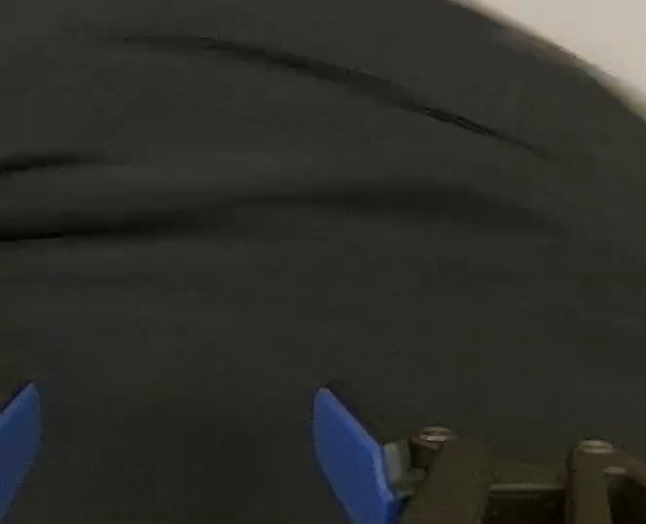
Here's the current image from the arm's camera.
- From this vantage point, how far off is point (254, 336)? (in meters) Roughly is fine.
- 0.24 m
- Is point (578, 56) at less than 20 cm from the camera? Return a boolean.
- False
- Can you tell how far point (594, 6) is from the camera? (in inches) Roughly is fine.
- 16 in
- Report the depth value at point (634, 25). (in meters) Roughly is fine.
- 0.40 m
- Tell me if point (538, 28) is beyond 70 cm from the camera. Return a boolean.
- False
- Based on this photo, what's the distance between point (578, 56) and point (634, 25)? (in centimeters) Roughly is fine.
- 6 cm
